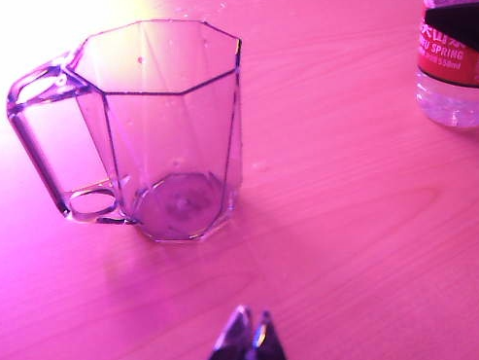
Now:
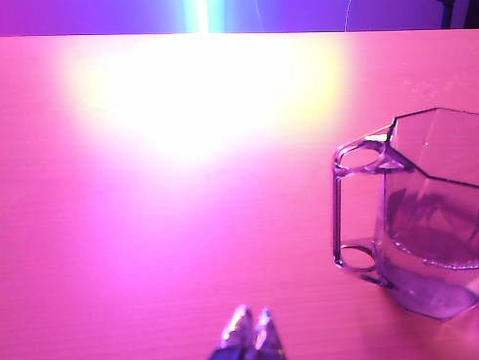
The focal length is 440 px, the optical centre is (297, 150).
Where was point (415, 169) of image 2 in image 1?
[92, 88]
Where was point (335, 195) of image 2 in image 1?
[21, 137]
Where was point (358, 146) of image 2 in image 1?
[42, 74]
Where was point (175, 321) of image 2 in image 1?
out of view
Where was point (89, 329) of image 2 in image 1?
out of view
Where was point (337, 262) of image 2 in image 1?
[63, 213]
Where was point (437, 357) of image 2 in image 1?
[189, 276]
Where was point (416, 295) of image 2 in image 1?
[158, 222]
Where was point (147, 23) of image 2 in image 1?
out of view
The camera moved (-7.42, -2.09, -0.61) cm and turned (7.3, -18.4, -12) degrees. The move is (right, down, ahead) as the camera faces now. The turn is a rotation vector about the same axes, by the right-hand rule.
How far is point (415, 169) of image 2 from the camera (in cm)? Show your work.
Same point in image 1: (92, 88)
Lens distortion: small
Without the rotation = (92, 88) rotated by (-7.3, 18.4, 12) degrees = (257, 124)
Parallax in x = 257 - 415 = -158 px
Pixels from centre = 257 - 297 = -40 px
Depth = (focal length · move right - pixels from centre · move ahead) / parallax = (440 · (-7.42) - (-40) · (-0.61)) / (-158) = (-3264.8 - 24.4) / (-158) = -3289.2 / (-158) = 20.8 cm
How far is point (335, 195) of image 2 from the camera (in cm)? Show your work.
Same point in image 1: (21, 137)
Lens distortion: small
Without the rotation = (21, 137) rotated by (-7.3, 18.4, 12) degrees = (191, 155)
Parallax in x = 191 - 335 = -144 px
Pixels from centre = 191 - 297 = -106 px
Depth = (focal length · move right - pixels from centre · move ahead) / parallax = (440 · (-7.42) - (-106) · (-0.61)) / (-144) = (-3264.8 - 64.66) / (-144) = -3329.46 / (-144) = 23.1 cm
